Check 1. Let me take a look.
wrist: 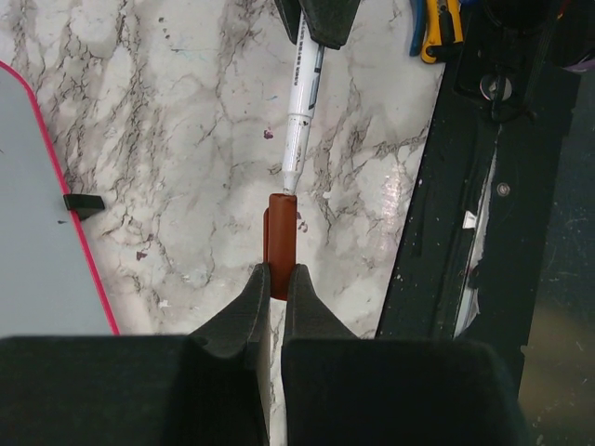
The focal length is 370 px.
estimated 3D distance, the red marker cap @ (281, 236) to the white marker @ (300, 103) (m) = 0.049
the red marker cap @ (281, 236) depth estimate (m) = 0.140
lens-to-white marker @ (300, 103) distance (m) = 0.129
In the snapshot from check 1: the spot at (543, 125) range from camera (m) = 0.338
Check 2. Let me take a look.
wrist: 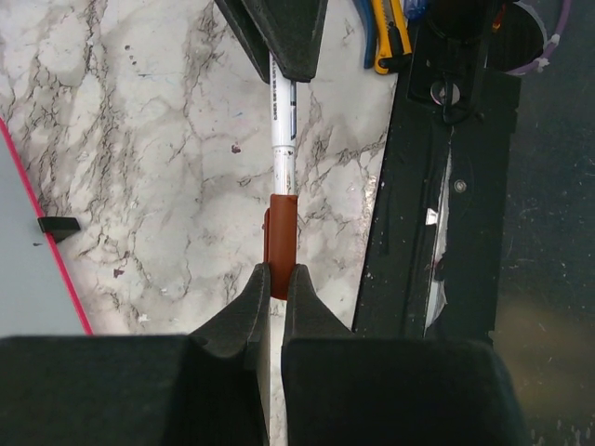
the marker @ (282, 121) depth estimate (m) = 0.138
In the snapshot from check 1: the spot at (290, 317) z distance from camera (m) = 0.092
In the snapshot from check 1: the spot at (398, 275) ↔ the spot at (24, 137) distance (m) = 0.320
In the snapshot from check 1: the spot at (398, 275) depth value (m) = 0.313
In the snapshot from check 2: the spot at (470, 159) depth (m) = 0.356
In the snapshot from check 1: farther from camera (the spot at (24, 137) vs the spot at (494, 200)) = spot at (494, 200)
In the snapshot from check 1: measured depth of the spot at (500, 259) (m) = 0.316
